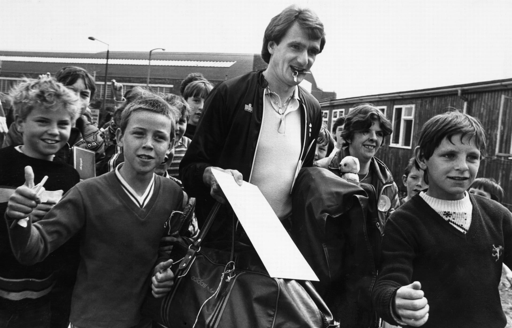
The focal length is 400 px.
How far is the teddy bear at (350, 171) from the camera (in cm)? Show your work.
Edges: (349, 155), (349, 181)
Real size ≈ 16.4 cm
Size in the image = 181 − 155 = 26 px
Distance from the camera = focal length × real size ÷ size in the image = 400 × 16.4 ÷ 26 = 252.3 cm
